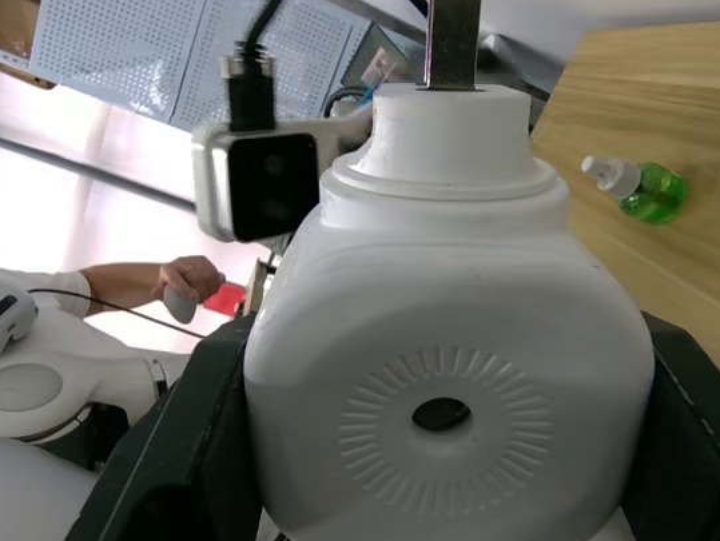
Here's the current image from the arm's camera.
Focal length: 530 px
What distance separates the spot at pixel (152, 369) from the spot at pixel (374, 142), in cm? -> 30.9 centimeters or so.
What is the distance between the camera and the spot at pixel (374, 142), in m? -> 0.075 meters from the camera.
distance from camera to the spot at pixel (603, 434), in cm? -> Roughly 7.0 centimeters.
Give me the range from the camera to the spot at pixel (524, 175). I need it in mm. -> 72 millimeters or so.
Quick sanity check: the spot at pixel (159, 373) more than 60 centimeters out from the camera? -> No
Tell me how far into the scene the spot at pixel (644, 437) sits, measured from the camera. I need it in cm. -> Maybe 7.4 centimeters.
